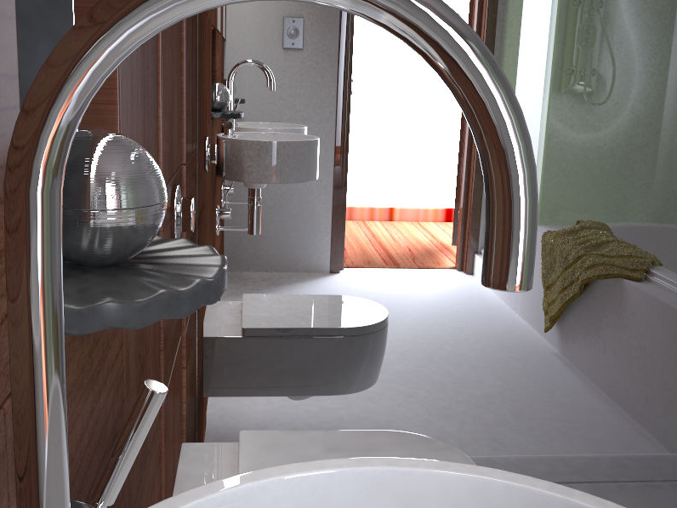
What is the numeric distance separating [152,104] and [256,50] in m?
0.69

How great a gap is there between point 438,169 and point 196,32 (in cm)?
61

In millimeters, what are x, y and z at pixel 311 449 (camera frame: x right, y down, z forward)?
(-50, 365, 1418)

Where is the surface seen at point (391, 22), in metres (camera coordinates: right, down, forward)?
(0.02, -0.08, 0.25)

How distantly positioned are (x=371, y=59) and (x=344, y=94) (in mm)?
96

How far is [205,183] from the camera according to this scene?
1.66m

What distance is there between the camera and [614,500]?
1883 mm

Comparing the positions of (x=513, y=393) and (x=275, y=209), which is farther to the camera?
(x=513, y=393)

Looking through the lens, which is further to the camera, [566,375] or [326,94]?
[566,375]

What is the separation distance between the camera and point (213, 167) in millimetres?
1651

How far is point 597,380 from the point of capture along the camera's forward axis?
1.88 metres

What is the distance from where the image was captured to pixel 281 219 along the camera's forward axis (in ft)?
5.57

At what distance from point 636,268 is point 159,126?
1268 millimetres

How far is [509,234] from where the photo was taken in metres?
0.27

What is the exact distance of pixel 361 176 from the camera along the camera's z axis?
1.69m

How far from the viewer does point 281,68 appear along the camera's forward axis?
162cm

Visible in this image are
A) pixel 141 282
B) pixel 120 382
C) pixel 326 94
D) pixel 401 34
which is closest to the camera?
pixel 401 34

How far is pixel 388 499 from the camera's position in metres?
0.52

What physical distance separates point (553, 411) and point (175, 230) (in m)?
1.15

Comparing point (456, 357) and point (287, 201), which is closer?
point (287, 201)

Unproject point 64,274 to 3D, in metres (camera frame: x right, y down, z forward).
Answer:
(-0.20, 0.01, 0.54)

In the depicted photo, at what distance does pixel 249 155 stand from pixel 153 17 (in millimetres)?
1428

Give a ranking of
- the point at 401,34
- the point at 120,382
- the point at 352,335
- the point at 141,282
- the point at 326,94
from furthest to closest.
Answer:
the point at 352,335, the point at 326,94, the point at 120,382, the point at 141,282, the point at 401,34
